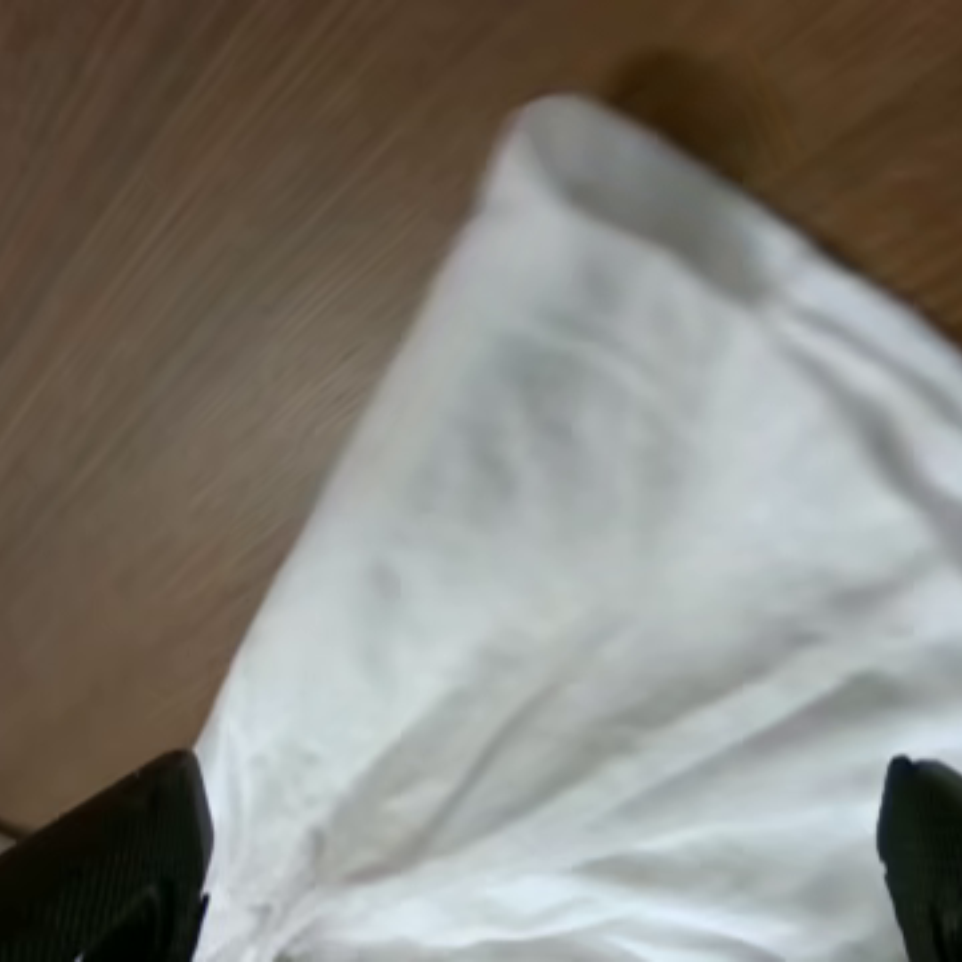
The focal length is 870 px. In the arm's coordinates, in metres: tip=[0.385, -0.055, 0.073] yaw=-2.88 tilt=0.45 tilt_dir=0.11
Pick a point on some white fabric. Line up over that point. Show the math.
White fabric: at (712, 562)
Going straight down, the gripper lands at: (754, 522)
Offset right in the picture ≈ -0.008 m
Offset up in the picture ≈ -0.010 m
Picture right, in the arm's axes = (cos(yaw), sin(yaw)) = (cos(-2.88), sin(-2.88)) = (-0.966, -0.259)
Picture up, in the arm's axes = (-sin(yaw), cos(yaw)) = (0.259, -0.966)
Move = offset right × picture right + offset up × picture up = -0.008 × (-0.966, -0.259) + (-0.010) × (0.259, -0.966) = (0.005, 0.012) m
Goal = tip + move = (0.385, -0.055) + (0.005, 0.012) = (0.390, -0.043) m
Length of the move = √(0.005² + 0.012²) = 0.013 m
Lined up before moving (within 0.02 m)? 0.013 < 0.02, so yes
